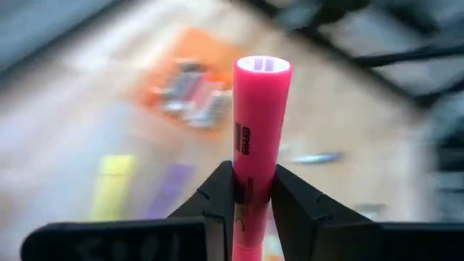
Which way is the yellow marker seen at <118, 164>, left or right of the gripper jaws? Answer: Pretty sure it's left.
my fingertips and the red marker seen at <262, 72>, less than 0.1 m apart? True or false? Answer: true
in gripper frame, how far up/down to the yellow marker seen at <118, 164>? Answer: Shift 0.092 m down.
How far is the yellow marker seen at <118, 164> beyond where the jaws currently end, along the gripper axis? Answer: About 0.185 m, forward only.
